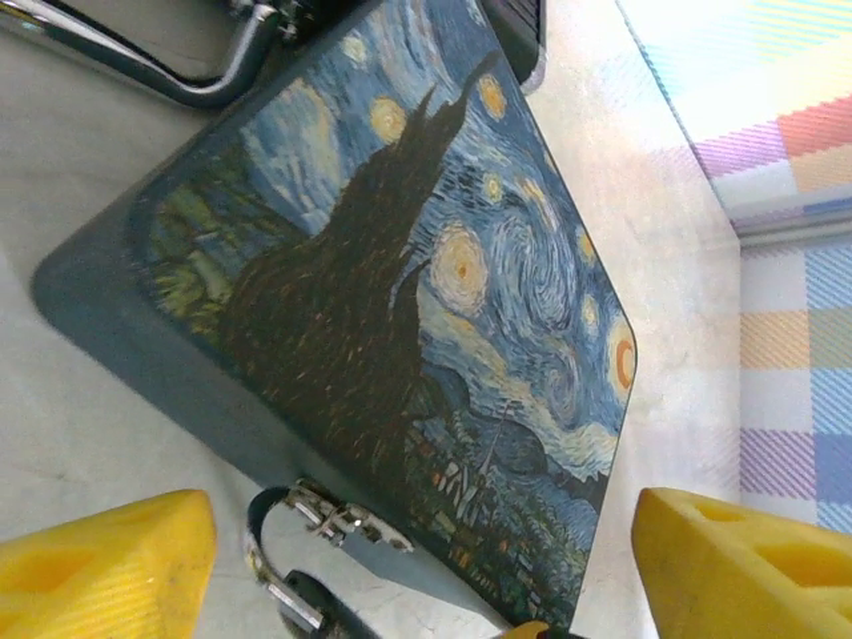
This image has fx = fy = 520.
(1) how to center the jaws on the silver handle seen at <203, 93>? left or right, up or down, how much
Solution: Left: 6.4 cm, up: 6.5 cm.
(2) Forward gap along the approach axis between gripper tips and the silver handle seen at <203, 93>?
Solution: 10.0 cm.
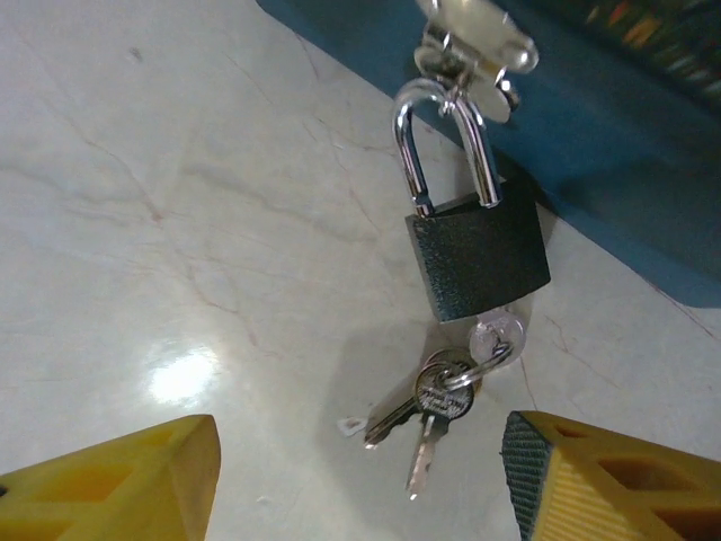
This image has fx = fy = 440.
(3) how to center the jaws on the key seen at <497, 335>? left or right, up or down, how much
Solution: Right: 3.7 cm, up: 0.4 cm.
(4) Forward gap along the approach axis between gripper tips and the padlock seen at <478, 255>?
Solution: 3.2 cm.
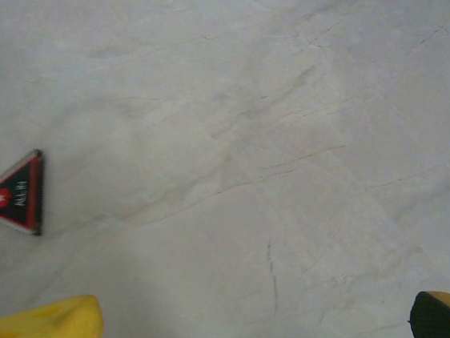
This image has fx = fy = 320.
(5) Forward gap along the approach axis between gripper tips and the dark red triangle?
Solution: 13.7 cm.
